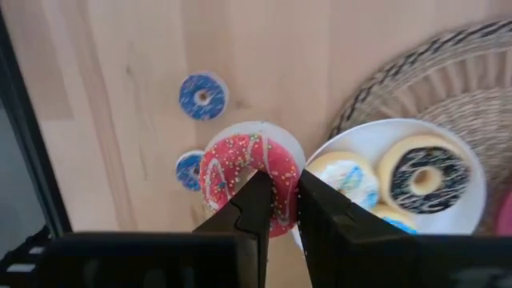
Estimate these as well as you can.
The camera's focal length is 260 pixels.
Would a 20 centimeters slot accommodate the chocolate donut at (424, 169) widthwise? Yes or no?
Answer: yes
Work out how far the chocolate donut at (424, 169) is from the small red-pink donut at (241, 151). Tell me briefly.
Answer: Approximately 22.3 centimeters.
